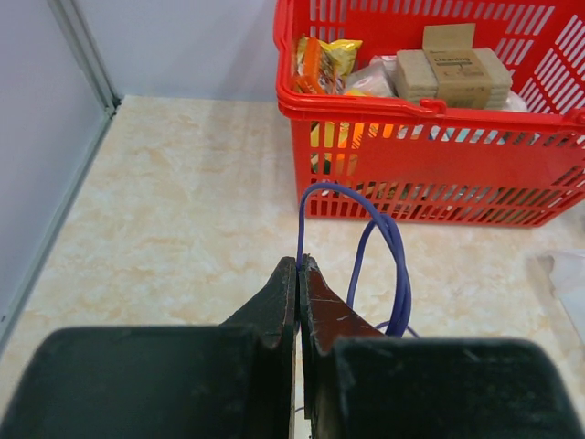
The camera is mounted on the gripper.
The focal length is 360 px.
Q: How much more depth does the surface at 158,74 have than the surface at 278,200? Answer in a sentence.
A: Depth difference is 111 mm.
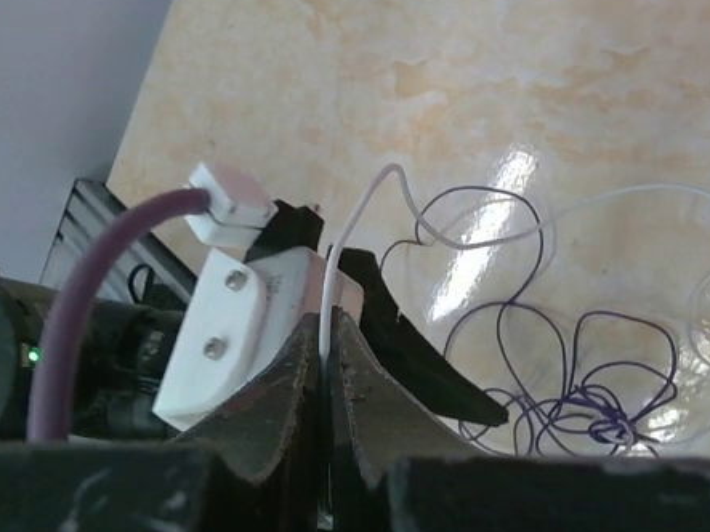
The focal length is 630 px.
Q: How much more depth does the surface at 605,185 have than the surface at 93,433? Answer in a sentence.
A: Depth difference is 133 mm.
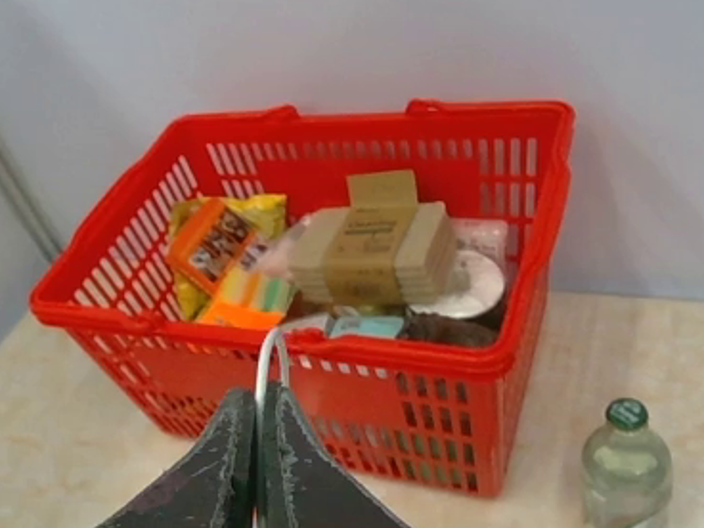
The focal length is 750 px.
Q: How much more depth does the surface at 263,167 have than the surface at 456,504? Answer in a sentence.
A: Depth difference is 168 mm.
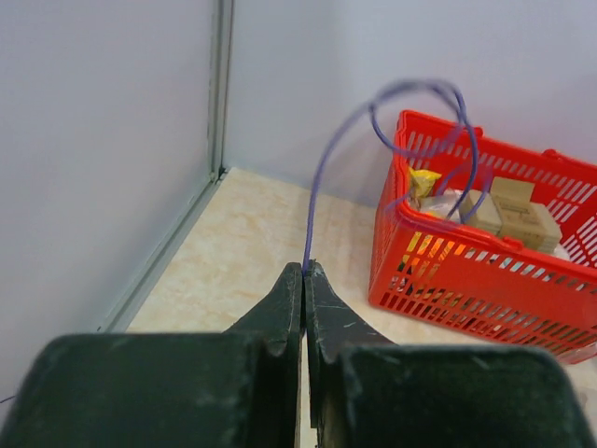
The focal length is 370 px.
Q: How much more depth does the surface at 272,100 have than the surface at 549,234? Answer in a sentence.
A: Depth difference is 118 mm.
